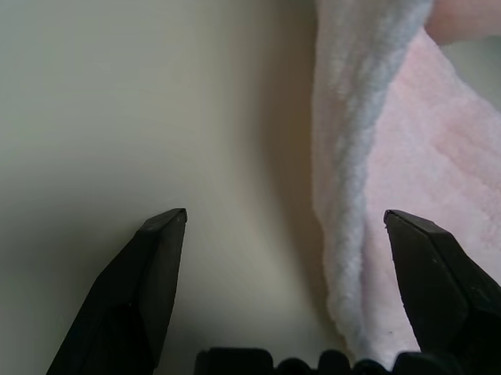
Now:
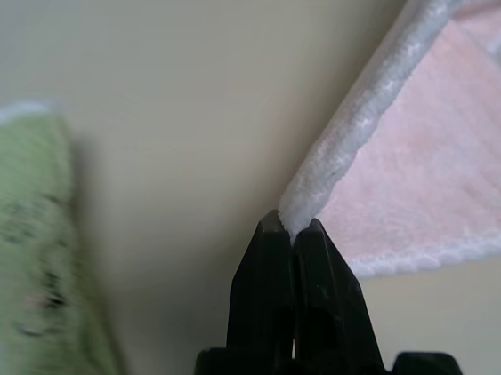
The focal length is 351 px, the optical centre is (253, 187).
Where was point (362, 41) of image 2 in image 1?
[262, 4]
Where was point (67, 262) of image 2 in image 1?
out of view
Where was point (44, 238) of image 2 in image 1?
out of view
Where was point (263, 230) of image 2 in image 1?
on the gripper
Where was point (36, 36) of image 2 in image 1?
out of view
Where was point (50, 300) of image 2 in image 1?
out of view
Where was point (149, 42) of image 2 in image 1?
out of view
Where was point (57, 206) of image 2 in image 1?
out of view
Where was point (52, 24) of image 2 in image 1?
out of view
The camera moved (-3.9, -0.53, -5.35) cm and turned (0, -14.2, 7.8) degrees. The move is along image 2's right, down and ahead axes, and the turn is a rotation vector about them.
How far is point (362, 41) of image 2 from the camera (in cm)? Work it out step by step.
In image 1: (262, 4)
Lens distortion: small
Without the rotation = (262, 4) rotated by (0, 14.2, -7.8) degrees = (325, -7)
Parallax in y = -7 - 41 = -48 px
Pixels from centre = -7 - 187 = -194 px
Depth = (focal length * move down - pixels from centre * move ahead) / parallax = (351 * (-0.53) - (-194) * (-5.35)) / (-48) = (-186.03 - 1037.9) / (-48) = -1223.93 / (-48) = 25.5 cm
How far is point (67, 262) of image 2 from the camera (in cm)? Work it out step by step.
In image 1: out of view, so can't triangulate
Depth by eye ~ 13.4 cm
